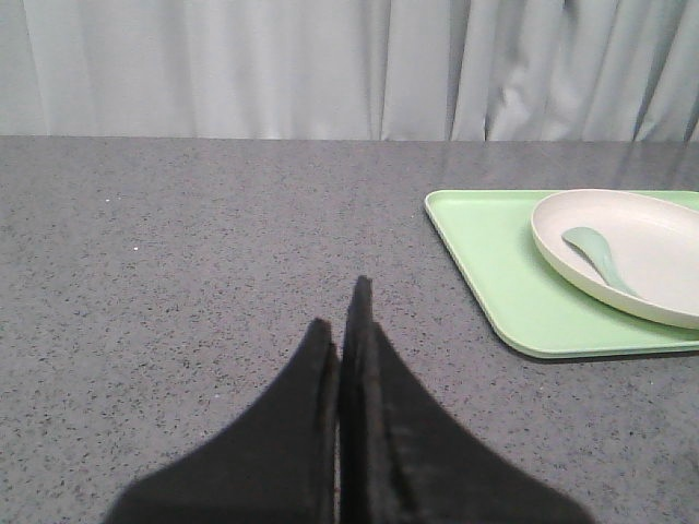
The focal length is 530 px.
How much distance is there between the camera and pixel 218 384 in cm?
36.0

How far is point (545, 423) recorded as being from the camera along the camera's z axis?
355 mm

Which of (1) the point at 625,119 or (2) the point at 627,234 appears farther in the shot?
(1) the point at 625,119

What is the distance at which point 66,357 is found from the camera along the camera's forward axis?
372 millimetres

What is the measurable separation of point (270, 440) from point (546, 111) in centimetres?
83.9

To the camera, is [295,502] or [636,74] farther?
[636,74]

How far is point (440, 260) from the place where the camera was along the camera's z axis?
514 mm

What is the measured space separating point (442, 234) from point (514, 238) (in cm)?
8.3

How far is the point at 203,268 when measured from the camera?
474 millimetres

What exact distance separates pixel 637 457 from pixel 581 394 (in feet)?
0.175

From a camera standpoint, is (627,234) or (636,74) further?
(636,74)

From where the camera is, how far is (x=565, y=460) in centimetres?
33.1

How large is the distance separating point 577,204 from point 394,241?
0.722 feet

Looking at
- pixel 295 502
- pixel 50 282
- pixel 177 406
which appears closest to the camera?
pixel 295 502

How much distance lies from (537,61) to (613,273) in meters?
0.388

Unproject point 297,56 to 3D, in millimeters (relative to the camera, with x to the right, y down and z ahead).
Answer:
(-69, -238, 704)

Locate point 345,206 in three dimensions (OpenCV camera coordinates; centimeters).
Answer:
(-0.5, -3.4, 59.4)

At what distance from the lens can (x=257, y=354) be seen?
388 mm

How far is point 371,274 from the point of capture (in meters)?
0.486

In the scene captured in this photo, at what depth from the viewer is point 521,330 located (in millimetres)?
429

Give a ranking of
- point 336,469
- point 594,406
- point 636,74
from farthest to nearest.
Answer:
point 636,74 → point 594,406 → point 336,469

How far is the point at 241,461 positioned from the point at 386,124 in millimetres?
736

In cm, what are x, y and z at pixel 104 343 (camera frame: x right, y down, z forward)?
(-17.6, 7.6, 38.6)
